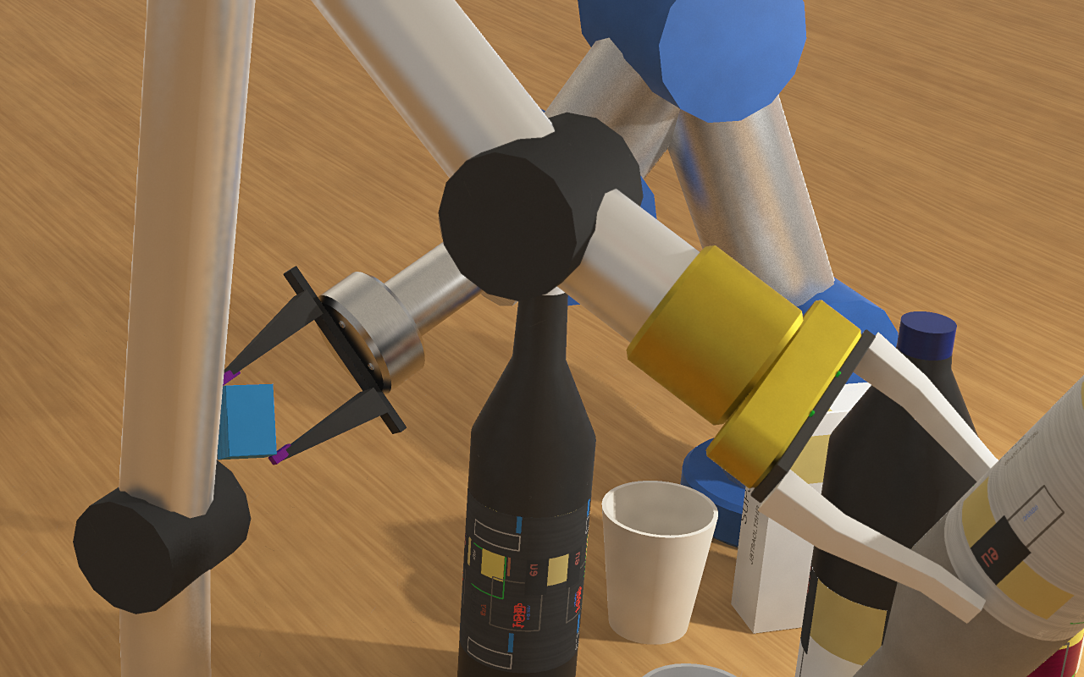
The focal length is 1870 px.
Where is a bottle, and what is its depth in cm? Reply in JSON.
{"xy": [528, 509], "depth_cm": 111.1}
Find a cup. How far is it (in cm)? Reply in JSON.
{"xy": [652, 562], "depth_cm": 123.4}
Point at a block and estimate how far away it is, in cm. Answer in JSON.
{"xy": [246, 422], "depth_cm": 121.1}
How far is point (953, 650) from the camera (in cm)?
81.6
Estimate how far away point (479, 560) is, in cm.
114.0
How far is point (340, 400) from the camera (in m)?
1.582
